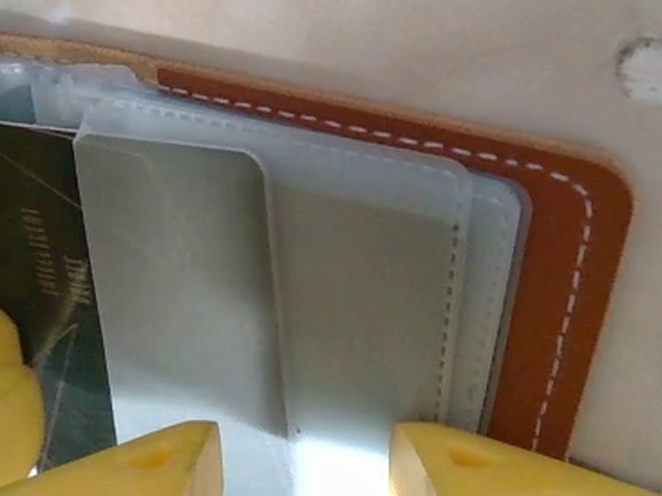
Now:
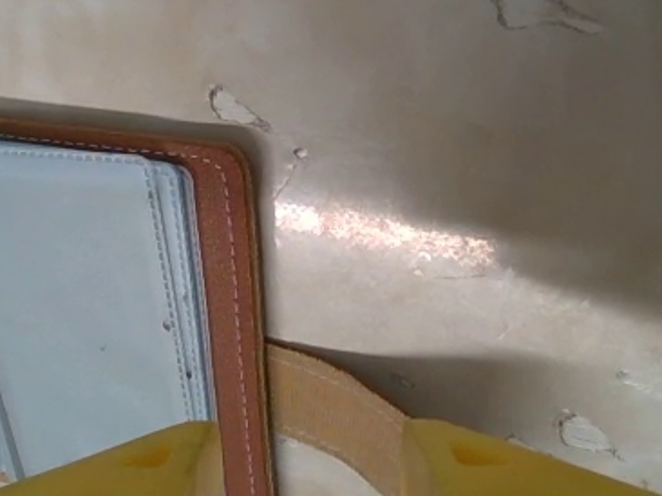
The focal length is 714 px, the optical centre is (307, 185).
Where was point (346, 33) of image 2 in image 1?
out of view
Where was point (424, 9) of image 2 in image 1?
out of view
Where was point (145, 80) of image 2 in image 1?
[483, 17]
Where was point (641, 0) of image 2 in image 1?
out of view
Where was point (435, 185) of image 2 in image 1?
out of view
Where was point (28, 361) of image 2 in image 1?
hidden
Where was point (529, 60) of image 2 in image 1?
out of view
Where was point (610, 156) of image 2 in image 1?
out of view
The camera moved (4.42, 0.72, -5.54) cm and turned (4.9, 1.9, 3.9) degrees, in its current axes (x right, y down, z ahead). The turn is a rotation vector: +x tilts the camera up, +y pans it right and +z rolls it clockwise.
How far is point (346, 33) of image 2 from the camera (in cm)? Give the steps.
In image 1: out of view, so can't triangulate
Estimated depth ≈ 11.2 cm
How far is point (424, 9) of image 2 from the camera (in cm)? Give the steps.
In image 1: out of view, so can't triangulate
Estimated depth ≈ 10.6 cm
